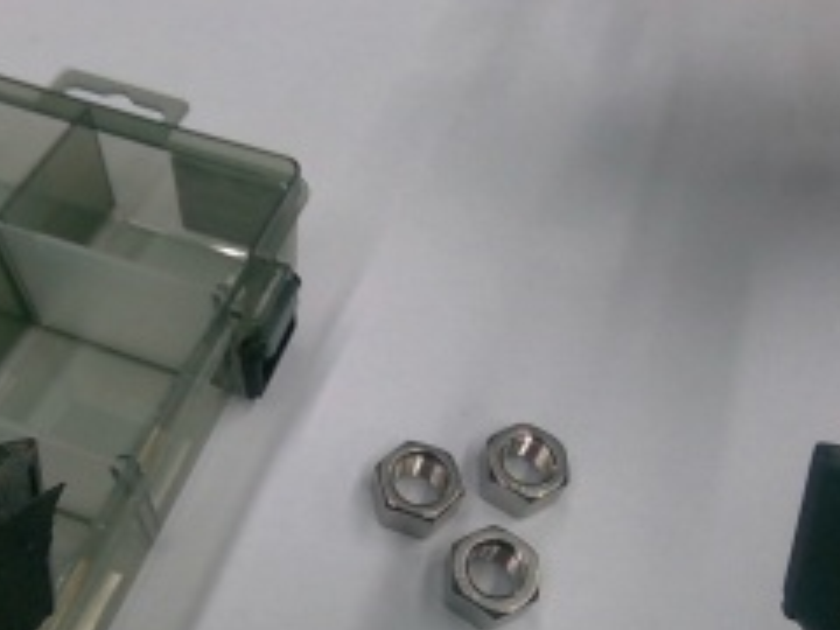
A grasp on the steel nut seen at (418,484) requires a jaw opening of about 2.4 cm.
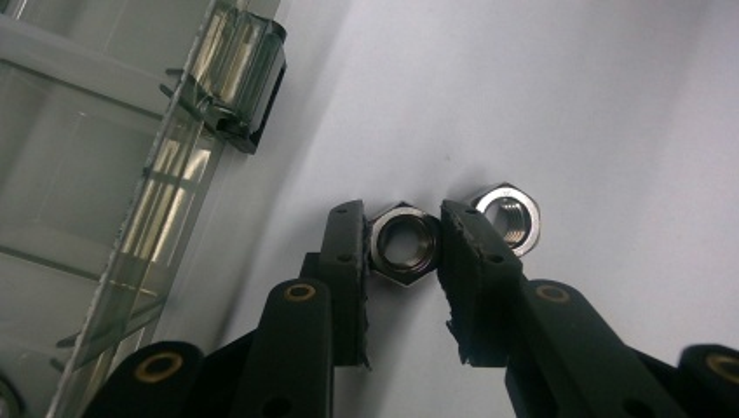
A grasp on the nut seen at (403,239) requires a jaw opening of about 1.7 cm.
